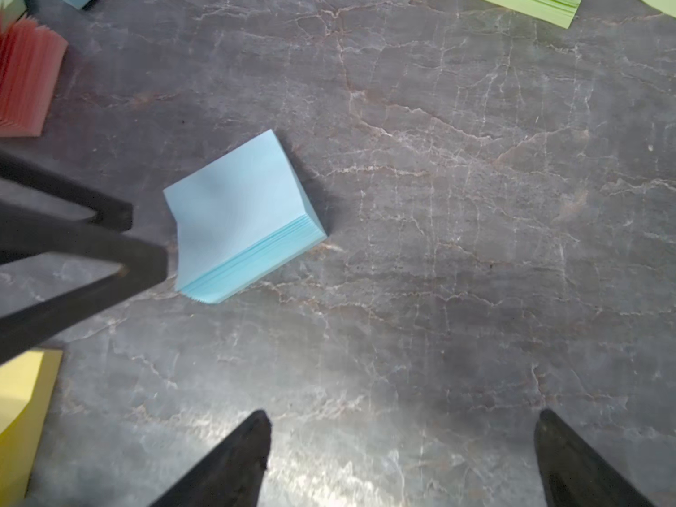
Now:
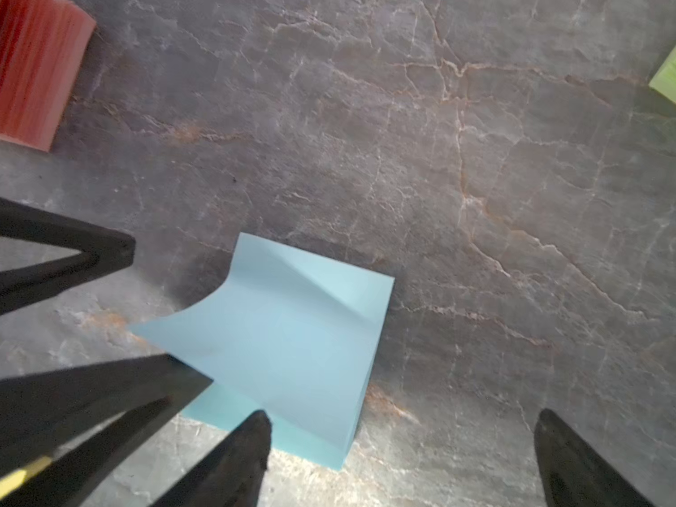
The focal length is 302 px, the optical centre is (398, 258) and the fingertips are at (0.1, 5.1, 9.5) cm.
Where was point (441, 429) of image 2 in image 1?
[359, 250]
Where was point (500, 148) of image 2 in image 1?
[371, 56]
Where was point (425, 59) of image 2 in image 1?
[310, 12]
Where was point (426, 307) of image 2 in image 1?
[336, 170]
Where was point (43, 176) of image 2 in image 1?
[37, 154]
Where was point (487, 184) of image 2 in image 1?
[366, 81]
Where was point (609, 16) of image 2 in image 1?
out of view
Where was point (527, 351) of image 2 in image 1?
[413, 182]
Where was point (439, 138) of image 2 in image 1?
[327, 59]
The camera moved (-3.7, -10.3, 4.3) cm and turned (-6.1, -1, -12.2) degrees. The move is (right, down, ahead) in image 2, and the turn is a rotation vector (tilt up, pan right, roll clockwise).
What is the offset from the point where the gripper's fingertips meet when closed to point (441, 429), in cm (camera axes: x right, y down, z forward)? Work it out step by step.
Match in image 1: (359, 250)
Lens distortion: small
With the camera's turn undone = (359, 250) rotated by (6.1, 1, 12.2) degrees = (370, 210)
Parallax in y = 210 - 429 = -219 px
Pixels from centre = 210 - 258 = -48 px
Depth = (focal length * move down - pixels from centre * move ahead) / parallax = (302 * (-10.3) - (-48) * 4.3) / (-219) = (-3110.6 - (-206.4)) / (-219) = -2904.2 / (-219) = 13.3 cm
Right of the camera ~ 1.9 cm
Down from the camera ~ 7.1 cm
From the fingertips = (right, down, depth) - fingertips = (1.9, 7.1, 13.3) - (0.1, 5.1, 9.5) = (1.8, 2.0, 3.8) cm
Between the fingers? no
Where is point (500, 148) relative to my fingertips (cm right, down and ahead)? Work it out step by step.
Match in image 1: (371, 56)
Lens distortion: small, but non-square pixels can throw off triangulation
Depth by eye ~ 15.4 cm
Right of the camera ~ 5.2 cm
Down from the camera ~ -5.2 cm
From the fingertips = (right, down, depth) - fingertips = (5.2, -5.2, 15.4) - (0.1, 5.1, 9.5) = (5.1, -10.3, 5.9) cm
Between the fingers? no
